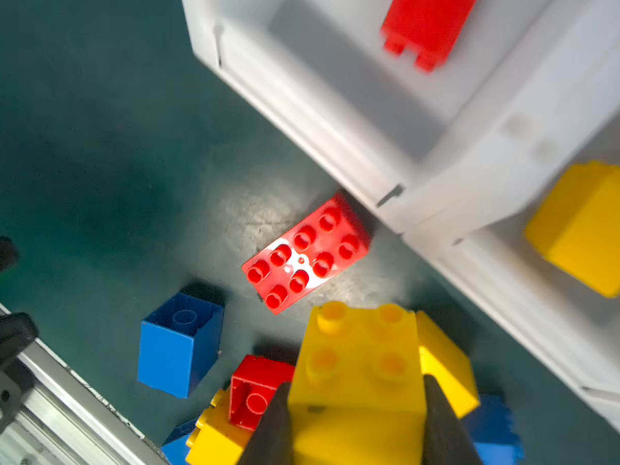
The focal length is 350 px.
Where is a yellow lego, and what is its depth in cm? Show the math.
Pixel: (358, 409)
Opposite edges: (288, 401), (425, 414)
Apparent size = sqrt((425 - 288)**2 + (414 - 401)**2) = 138 px
Real size ~ 2.9 cm
Distance = focal length * real size / apparent size = 350 * 2.9 / 138 = 7.4 cm
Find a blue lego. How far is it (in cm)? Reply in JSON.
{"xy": [487, 424], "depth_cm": 18.1}
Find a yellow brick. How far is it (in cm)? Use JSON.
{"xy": [446, 362], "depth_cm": 17.1}
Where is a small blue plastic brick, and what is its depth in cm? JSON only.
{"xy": [180, 330], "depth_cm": 19.1}
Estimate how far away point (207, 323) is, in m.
0.198
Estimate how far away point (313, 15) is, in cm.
16.8
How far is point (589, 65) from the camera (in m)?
0.091
